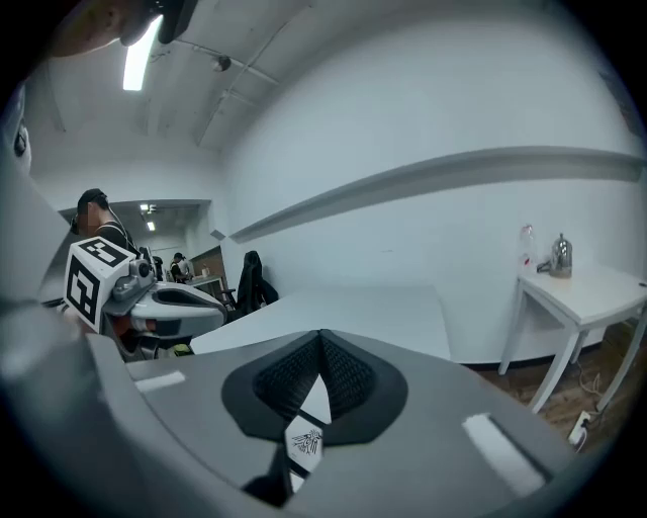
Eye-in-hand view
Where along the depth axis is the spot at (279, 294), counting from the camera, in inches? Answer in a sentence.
The distance between the lens and the spot at (279, 294) is 76.6 in.
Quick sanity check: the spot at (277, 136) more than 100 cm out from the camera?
yes
